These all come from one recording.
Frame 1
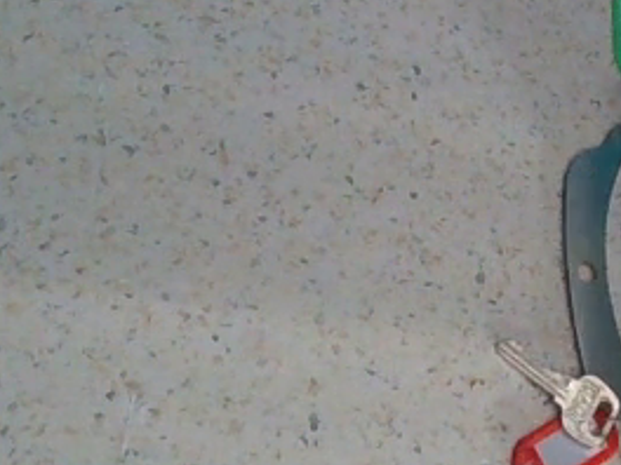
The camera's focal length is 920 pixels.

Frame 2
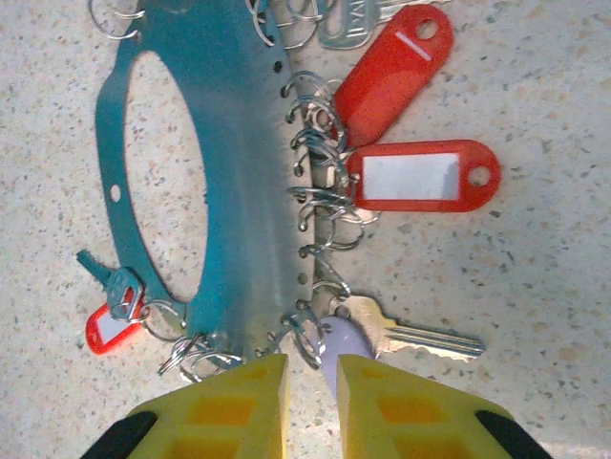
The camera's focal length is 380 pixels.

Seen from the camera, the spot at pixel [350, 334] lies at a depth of 135 millimetres.
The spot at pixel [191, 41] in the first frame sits 319 millimetres from the camera.
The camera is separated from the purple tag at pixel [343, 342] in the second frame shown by 136 millimetres.
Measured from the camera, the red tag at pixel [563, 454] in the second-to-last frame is 324 millimetres away.
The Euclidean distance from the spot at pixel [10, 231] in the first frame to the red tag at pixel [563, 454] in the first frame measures 202 millimetres.
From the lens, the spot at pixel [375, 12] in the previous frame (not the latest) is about 353 millimetres away.
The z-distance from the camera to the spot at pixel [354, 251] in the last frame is 134 millimetres.
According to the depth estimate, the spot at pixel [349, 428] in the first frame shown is 298 millimetres from the camera.
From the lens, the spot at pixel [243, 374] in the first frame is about 291 millimetres away.
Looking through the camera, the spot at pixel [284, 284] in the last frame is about 144 millimetres away.
